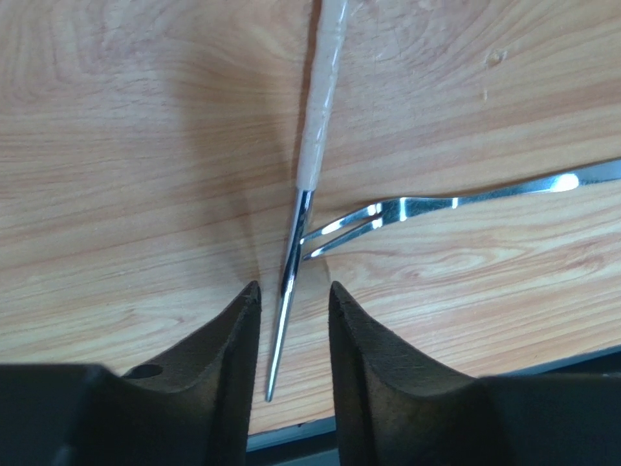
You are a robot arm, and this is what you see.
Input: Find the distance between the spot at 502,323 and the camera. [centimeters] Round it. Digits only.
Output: 18
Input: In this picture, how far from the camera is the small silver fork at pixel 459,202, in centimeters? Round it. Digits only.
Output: 14
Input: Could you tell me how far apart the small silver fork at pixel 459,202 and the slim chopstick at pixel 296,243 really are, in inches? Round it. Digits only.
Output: 2
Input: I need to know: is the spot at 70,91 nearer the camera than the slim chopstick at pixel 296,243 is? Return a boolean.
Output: true
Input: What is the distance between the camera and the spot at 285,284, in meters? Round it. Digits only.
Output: 0.15
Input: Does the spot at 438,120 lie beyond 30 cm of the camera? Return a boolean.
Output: false
